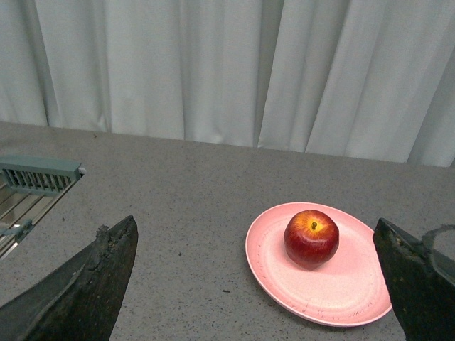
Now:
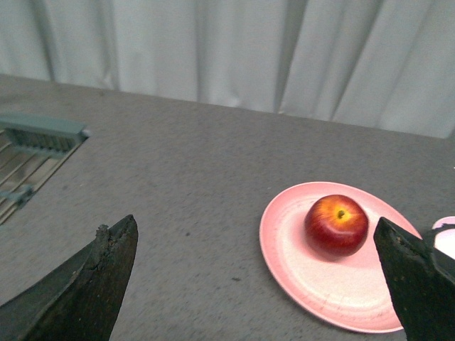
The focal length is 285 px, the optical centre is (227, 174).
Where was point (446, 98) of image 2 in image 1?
[399, 128]
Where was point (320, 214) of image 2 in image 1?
[296, 226]
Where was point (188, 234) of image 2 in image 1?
[180, 254]
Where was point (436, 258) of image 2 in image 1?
on the gripper
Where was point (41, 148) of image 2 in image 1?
[36, 187]
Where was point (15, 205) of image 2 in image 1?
[15, 238]
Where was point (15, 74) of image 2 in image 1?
[13, 121]
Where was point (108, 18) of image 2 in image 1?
[103, 70]
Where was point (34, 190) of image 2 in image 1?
[33, 222]
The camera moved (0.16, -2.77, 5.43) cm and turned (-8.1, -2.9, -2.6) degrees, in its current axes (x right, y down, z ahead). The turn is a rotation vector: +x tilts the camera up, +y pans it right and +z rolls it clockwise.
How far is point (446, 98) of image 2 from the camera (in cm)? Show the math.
Match in image 1: (399, 128)
Lens distortion: small
Corrected for the turn = (399, 128) rotated by (8.1, 2.9, 2.6) degrees = (428, 92)
Parallax in x = 428 − 446 = -18 px
Pixels from centre = 428 − 227 = 201 px
Depth = (focal length × move right − pixels from centre × move ahead) ÷ parallax = (285 × 0.16 − 201 × 5.43) ÷ (-18) = (45.6 − 1091.43) ÷ (-18) = -1045.83 ÷ (-18) = 58.1 cm
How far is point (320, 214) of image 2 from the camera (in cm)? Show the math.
Match in image 1: (296, 226)
Lens distortion: small
Corrected for the turn = (296, 226) rotated by (8.1, 2.9, 2.6) degrees = (309, 189)
Parallax in y = 189 − 214 = -25 px
Pixels from centre = 189 − 174 = 15 px
Depth = (focal length × move down − pixels from centre × move ahead) ÷ parallax = (285 × (-2.77) − 15 × 5.43) ÷ (-25) = (-789.45 − 81.45) ÷ (-25) = -870.9 ÷ (-25) = 34.8 cm
